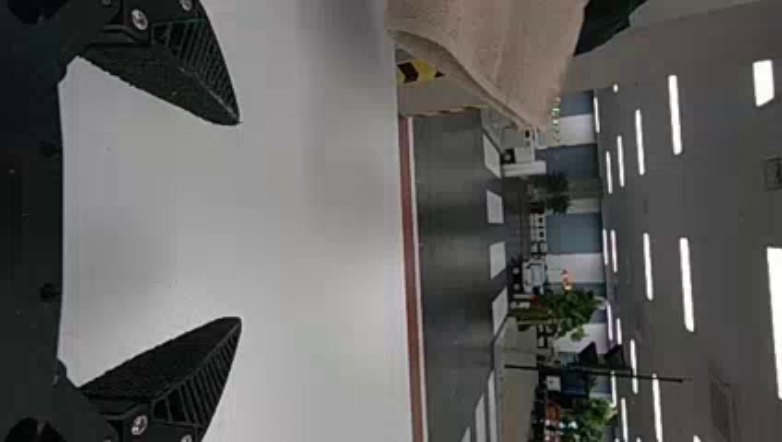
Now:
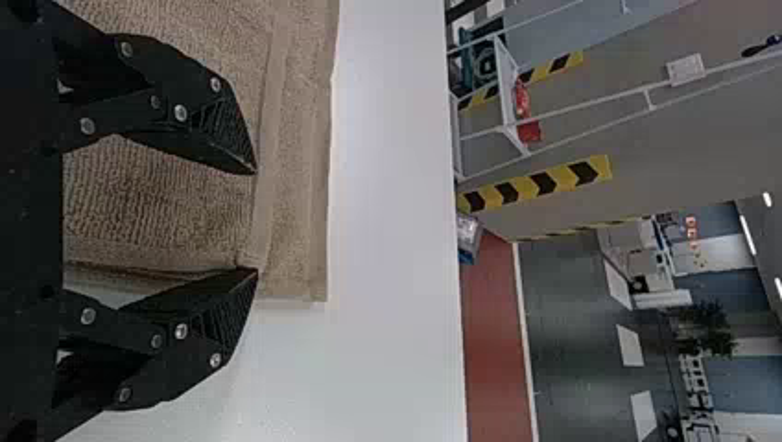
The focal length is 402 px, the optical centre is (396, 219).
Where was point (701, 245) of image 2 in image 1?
[561, 123]
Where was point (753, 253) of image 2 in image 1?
[597, 131]
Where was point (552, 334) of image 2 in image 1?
[435, 198]
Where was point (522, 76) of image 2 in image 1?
out of view
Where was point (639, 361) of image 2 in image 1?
[499, 219]
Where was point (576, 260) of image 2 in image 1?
[460, 134]
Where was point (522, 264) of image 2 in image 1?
[415, 138]
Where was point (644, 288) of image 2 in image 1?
[512, 159]
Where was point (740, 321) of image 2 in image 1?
[577, 186]
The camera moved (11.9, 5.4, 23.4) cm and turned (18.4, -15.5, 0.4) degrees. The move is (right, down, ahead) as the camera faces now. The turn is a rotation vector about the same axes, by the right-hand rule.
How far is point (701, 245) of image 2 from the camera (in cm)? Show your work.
Match in image 1: (561, 123)
Lens distortion: small
Corrected for the turn = (561, 123) rotated by (-18.4, 15.5, -0.4) degrees = (701, 248)
Shift in y = 248 - 245 = 3 px, too small to triangulate
Depth ≈ 1035.2 cm
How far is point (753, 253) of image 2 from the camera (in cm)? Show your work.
Match in image 1: (597, 131)
Lens distortion: small
Corrected for the turn = (597, 131) rotated by (-18.4, 15.5, -0.4) degrees = (752, 256)
Shift in y = 256 - 253 = 3 px, too small to triangulate
Depth ≈ 987.1 cm
